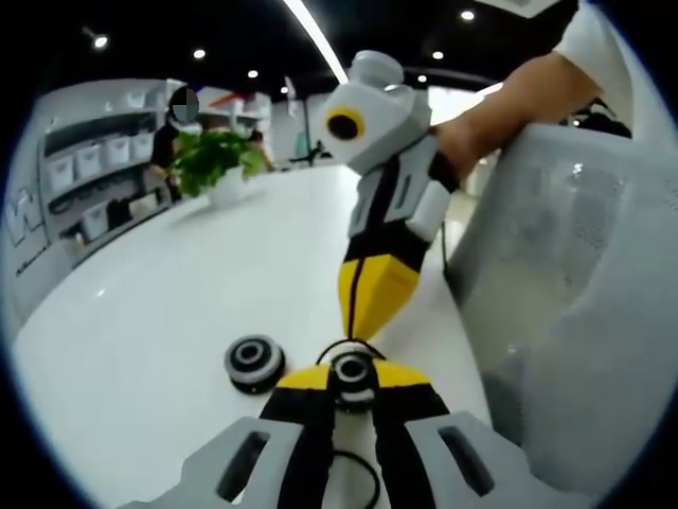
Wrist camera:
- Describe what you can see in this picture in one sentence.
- My gripper's jaws are around a small round part on a white table, with a similar part lying to the left, another hand-held gripper reaching in, and a leafy plant and shelves in the background.
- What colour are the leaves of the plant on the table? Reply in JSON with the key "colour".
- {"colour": "green"}
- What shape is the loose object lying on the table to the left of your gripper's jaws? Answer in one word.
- Round
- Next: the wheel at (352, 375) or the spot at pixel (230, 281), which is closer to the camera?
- The wheel at (352, 375) is in front.
